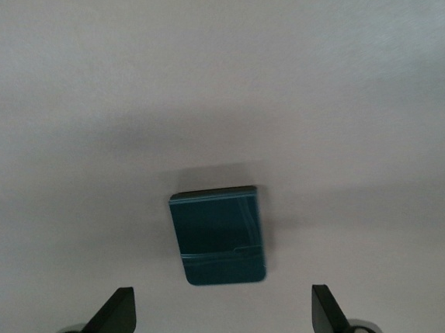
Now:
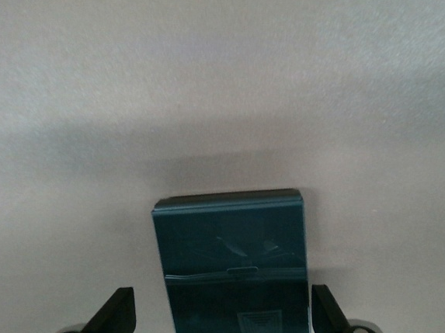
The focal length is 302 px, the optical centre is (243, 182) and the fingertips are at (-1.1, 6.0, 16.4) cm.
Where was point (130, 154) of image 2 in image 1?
[156, 161]
